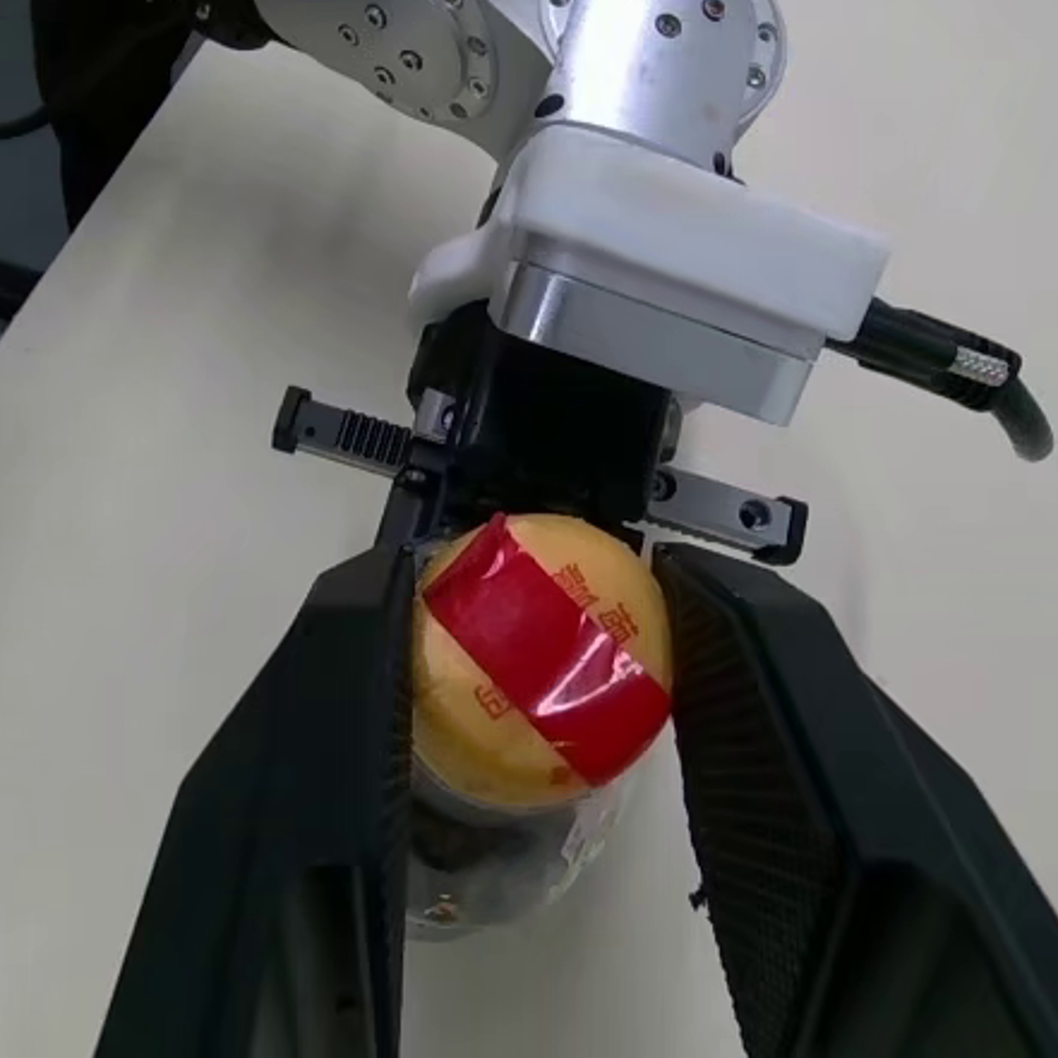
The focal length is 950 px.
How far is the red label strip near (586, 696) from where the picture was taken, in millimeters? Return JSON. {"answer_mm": 83}
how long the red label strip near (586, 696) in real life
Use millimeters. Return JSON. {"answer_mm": 24}
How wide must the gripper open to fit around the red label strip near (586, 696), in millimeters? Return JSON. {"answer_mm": 10}
